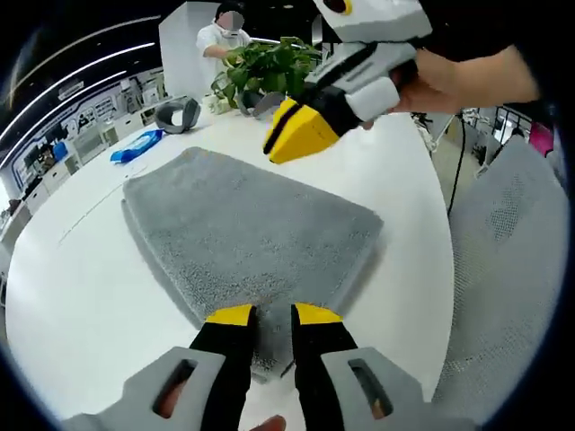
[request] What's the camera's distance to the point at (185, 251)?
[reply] 16 centimeters.
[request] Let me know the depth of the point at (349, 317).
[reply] 13 centimeters.
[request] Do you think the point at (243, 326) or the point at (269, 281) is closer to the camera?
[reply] The point at (243, 326).
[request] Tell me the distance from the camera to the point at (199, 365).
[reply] 5 centimeters.
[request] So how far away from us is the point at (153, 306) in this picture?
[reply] 13 centimeters.
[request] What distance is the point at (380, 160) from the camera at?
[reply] 32 centimeters.
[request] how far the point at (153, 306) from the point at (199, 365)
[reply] 12 centimeters.
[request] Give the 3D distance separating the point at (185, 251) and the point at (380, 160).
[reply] 35 centimeters.
